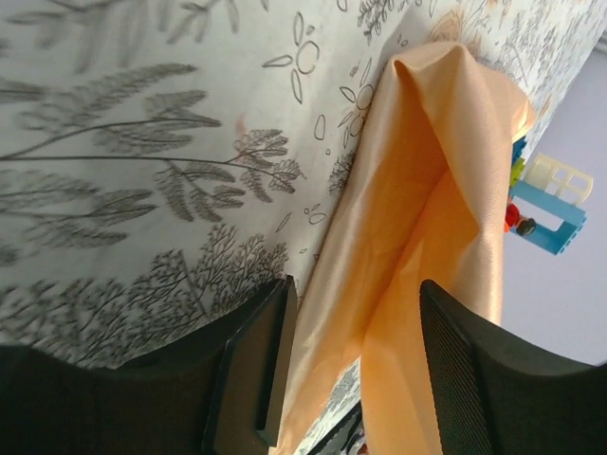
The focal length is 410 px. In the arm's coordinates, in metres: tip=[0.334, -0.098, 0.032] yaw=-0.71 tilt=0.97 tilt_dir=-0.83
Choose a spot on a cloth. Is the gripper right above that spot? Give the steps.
Cloth: pixel (161, 116)
Spot straight below the gripper: (306, 253)
Error right in the image ≈ -0.028 m
Error up in the image ≈ 0.085 m
Image right, in the arm's axes = (cos(yaw), sin(yaw)) = (cos(-0.71), sin(-0.71)) = (0.758, -0.652)
Image up, in the arm's axes = (-sin(yaw), cos(yaw)) = (0.652, 0.758)
Move = error right × image right + error up × image up = -0.028 × (0.758, -0.652) + 0.085 × (0.652, 0.758) = (0.034, 0.083) m
Goal = tip + move = (0.334, -0.098) + (0.034, 0.083) = (0.368, -0.015) m
Length of the move = √(0.034² + 0.083²) = 0.090 m
Lined up (within 0.02 m)? 0.090 ≥ 0.02, so no
